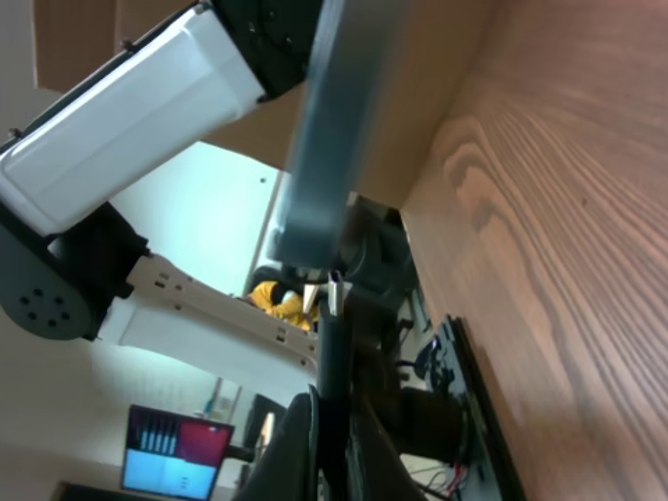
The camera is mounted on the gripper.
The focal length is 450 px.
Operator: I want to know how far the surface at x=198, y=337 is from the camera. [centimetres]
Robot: 34.1
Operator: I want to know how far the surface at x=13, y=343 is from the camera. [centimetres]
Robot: 301.7
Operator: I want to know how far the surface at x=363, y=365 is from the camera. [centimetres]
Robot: 40.5
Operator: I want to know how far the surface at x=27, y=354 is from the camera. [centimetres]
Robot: 305.7
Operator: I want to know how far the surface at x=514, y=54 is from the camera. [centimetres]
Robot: 60.2
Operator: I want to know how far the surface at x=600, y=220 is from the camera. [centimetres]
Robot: 36.7
